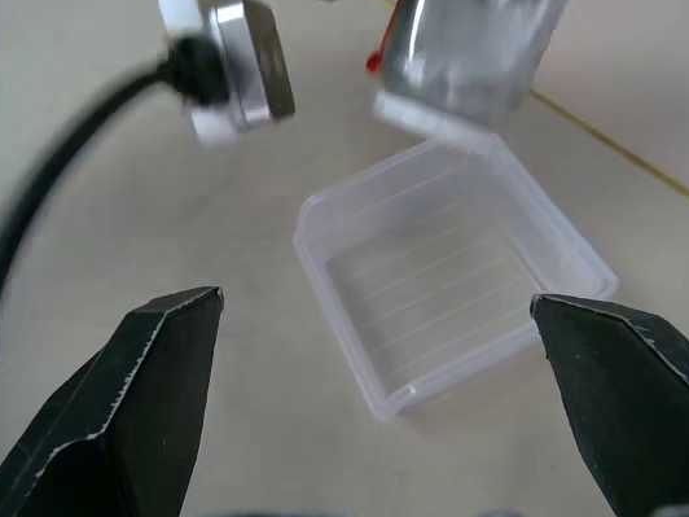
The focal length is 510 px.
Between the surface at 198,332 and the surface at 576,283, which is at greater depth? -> That would be the surface at 576,283.
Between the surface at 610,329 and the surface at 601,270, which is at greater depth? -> That would be the surface at 601,270.
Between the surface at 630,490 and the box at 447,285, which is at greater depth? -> That would be the box at 447,285.
